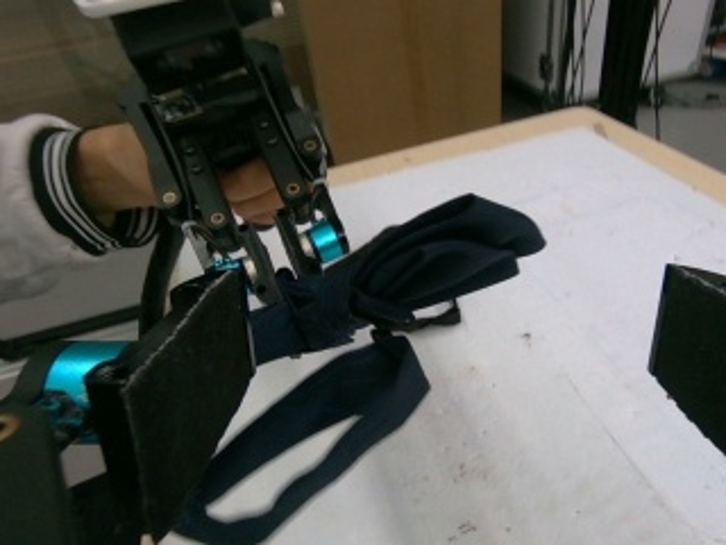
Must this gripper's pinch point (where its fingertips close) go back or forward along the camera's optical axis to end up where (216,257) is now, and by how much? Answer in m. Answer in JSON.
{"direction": "forward", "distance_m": 0.084}

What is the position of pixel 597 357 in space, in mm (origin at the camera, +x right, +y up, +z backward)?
(160, -58, -323)

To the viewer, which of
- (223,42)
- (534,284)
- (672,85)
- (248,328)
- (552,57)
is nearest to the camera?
(248,328)

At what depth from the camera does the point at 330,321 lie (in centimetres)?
17.2

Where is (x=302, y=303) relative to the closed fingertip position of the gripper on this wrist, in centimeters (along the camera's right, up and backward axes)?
(-3.8, -0.4, -6.2)

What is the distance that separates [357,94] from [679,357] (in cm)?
190.3

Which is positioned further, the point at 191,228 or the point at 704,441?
the point at 704,441

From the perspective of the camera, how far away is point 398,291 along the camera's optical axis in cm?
16.1

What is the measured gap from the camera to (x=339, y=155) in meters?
1.98

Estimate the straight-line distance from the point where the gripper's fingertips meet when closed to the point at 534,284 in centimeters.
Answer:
30.7

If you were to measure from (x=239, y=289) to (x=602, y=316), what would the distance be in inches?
12.84

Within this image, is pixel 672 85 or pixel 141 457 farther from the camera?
pixel 672 85

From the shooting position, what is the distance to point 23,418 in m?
0.06

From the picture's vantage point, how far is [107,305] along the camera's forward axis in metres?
1.50

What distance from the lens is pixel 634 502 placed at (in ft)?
0.81

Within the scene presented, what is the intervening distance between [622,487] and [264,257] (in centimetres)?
22.4

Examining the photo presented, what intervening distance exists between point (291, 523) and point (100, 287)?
4.953ft

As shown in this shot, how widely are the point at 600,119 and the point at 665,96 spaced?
6.568 feet

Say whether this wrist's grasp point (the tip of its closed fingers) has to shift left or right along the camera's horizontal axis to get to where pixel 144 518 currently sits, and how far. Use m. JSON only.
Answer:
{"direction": "left", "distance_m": 0.045}

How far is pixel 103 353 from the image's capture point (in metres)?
0.07

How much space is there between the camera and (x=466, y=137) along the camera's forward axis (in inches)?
26.35

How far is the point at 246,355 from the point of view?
98 mm

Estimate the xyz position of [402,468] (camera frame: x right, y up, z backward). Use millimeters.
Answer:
(24, -115, -287)

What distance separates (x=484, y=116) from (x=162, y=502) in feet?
6.98

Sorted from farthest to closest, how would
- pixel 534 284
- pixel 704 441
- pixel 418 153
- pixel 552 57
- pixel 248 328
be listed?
1. pixel 552 57
2. pixel 418 153
3. pixel 534 284
4. pixel 704 441
5. pixel 248 328

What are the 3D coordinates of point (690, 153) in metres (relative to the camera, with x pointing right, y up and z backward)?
(1.259, 0.458, -1.793)

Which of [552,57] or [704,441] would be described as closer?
[704,441]
